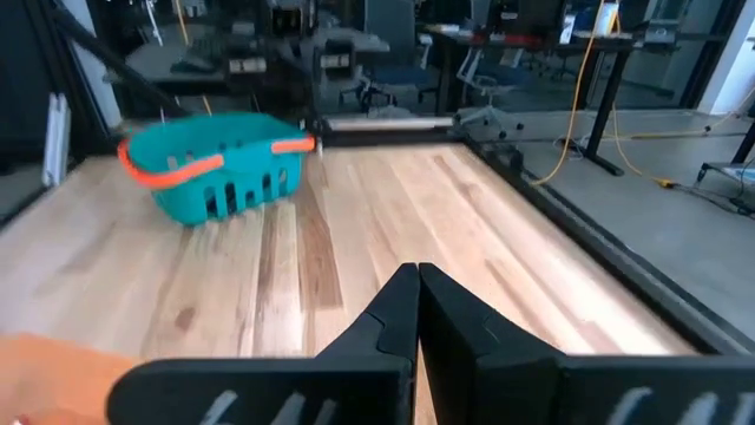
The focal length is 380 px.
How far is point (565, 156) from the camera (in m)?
3.192
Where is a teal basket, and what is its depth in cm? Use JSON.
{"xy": [216, 163], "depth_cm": 45.9}
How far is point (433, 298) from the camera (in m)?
0.082
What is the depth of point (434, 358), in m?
0.083
